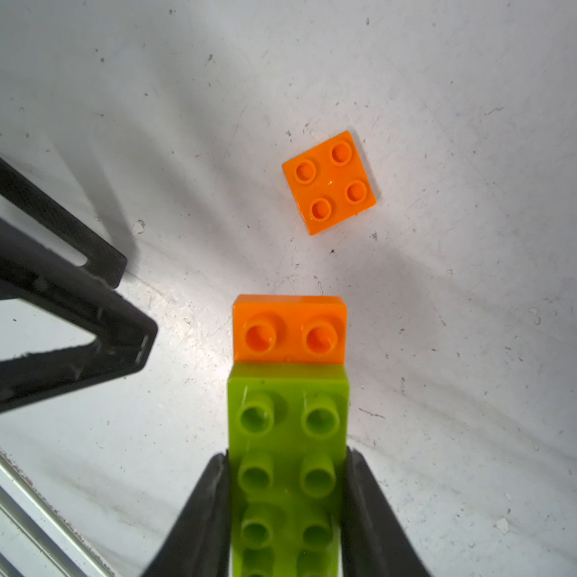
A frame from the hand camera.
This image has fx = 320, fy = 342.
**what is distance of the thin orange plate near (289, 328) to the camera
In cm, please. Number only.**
8.9

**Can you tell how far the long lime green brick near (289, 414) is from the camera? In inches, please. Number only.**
3.2

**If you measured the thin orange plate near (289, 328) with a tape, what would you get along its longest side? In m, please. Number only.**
0.031

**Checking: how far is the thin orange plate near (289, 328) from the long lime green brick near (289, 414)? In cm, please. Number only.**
2.1

